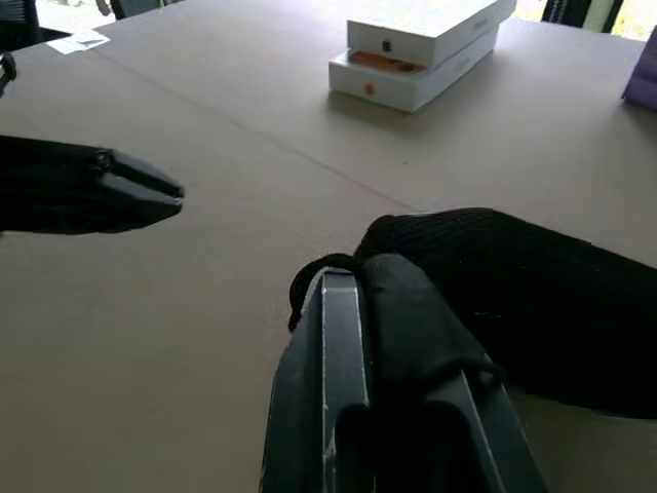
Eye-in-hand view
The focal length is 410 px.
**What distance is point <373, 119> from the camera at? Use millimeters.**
352 mm

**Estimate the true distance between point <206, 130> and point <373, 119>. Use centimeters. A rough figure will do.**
14 cm

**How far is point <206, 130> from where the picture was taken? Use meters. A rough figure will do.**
0.35 m

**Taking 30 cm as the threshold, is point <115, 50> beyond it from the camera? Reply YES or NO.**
YES

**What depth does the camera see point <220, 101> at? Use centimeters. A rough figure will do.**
39 cm

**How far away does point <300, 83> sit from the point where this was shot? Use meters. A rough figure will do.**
0.41 m

